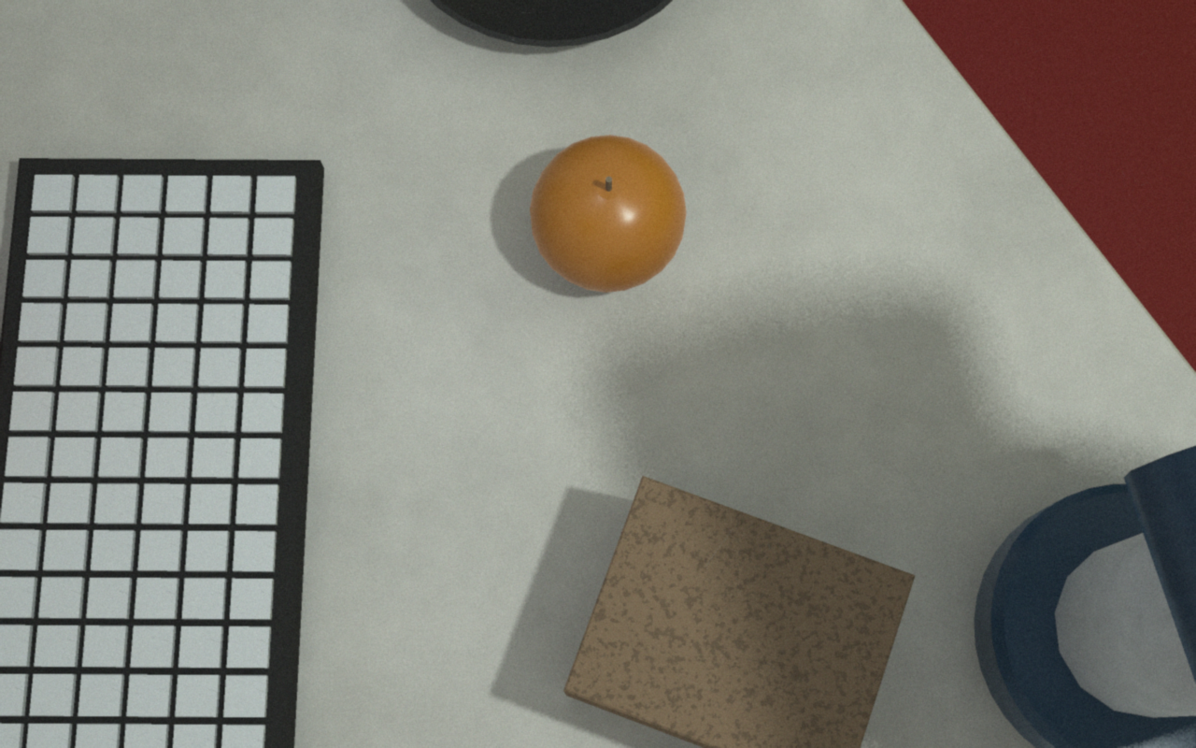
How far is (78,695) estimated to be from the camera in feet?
1.963

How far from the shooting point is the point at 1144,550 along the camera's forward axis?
50.6 centimetres

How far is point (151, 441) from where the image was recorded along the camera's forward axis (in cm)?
61.9

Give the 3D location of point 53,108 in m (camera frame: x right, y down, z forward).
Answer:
(-0.241, -0.117, 0.672)

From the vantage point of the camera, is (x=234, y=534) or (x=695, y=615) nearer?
(x=695, y=615)

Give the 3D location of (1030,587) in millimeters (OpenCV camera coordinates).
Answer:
(168, 83, 588)

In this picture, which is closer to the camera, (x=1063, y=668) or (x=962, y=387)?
(x=1063, y=668)

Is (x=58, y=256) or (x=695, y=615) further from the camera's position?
(x=58, y=256)

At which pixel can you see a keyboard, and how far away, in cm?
(156, 451), 61.8 cm

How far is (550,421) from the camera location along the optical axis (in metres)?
0.639

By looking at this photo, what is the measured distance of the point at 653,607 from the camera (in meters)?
0.557

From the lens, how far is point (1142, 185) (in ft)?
4.982

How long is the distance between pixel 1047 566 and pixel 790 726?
12.6 centimetres

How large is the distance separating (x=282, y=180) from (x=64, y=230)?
0.094m

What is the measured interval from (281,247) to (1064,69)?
1.124m

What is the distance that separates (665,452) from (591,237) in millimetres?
98

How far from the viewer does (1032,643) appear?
0.583m

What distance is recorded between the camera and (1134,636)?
1.643 ft
